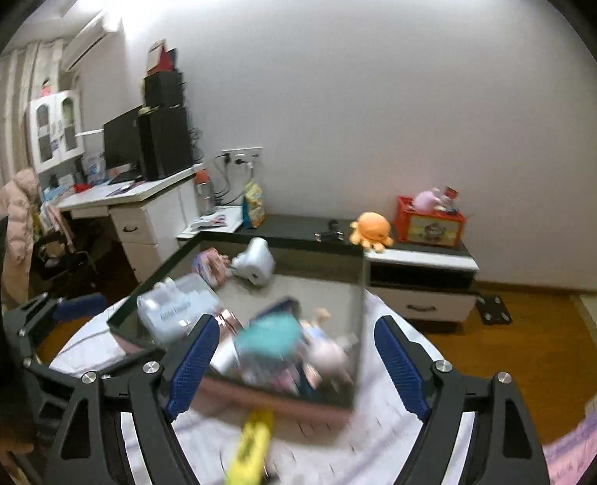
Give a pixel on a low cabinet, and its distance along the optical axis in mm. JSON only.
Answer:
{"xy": [420, 262], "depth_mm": 908}

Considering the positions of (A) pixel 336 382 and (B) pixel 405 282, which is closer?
(A) pixel 336 382

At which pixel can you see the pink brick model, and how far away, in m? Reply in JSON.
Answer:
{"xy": [208, 263], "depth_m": 0.334}

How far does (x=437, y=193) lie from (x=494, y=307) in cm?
86.3

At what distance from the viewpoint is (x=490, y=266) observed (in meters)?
1.187

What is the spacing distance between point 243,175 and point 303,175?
0.337 meters

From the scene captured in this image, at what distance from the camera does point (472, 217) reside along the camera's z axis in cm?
110.0

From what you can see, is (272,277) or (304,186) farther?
(304,186)

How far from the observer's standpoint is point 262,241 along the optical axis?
1.145 feet

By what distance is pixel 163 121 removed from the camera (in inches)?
37.27

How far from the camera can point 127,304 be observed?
0.770 ft

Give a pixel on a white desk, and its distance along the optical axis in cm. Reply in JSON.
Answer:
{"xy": [144, 207], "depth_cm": 88.4}

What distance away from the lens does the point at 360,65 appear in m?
0.887

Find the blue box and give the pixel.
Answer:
(279,307)

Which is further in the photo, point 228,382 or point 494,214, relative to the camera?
point 494,214

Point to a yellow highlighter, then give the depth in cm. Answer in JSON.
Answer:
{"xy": [250, 453], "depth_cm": 12.9}

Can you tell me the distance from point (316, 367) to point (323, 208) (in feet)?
3.800

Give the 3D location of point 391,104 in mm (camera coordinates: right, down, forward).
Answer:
(446, -668, 953)

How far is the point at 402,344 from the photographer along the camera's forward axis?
8.4 cm

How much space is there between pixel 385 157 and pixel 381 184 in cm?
14.4

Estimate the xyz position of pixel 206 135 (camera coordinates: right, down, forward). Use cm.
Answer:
(-53.0, -62.6, 122.1)

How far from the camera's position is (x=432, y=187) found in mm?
1095
